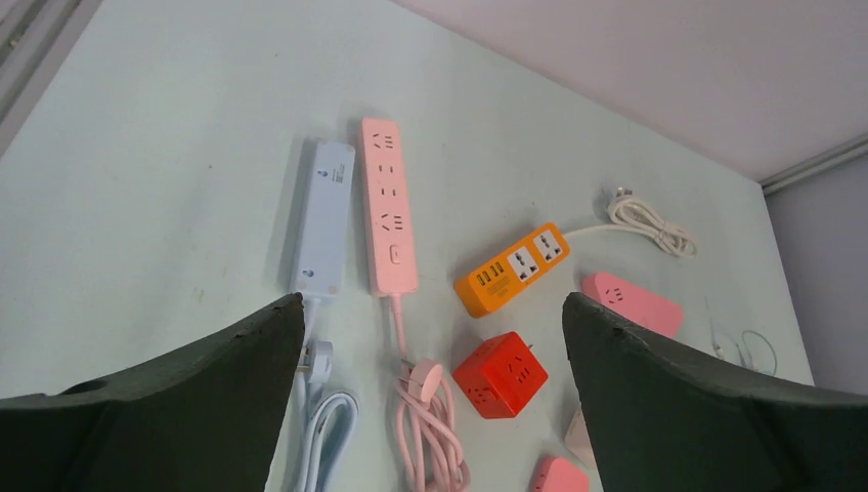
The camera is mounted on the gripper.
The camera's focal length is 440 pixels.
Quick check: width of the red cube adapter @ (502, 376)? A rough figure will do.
About 77 millimeters, judging by the image.
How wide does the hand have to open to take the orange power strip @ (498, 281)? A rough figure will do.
roughly 47 millimeters
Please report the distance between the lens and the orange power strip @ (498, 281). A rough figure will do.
About 485 millimeters.
